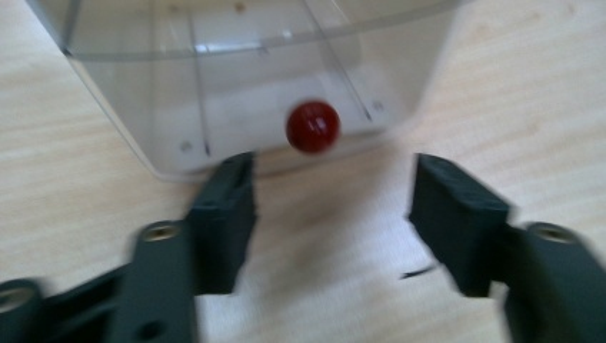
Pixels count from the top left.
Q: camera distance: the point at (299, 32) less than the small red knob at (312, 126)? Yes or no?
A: No.
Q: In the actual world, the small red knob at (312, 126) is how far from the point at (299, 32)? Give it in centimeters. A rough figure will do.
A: 15cm.
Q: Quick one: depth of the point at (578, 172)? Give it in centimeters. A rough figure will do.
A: 16cm.
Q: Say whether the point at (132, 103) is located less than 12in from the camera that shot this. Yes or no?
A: Yes.
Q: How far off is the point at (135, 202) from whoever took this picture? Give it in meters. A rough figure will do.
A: 0.15m.
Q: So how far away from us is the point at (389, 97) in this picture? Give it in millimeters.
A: 186mm.
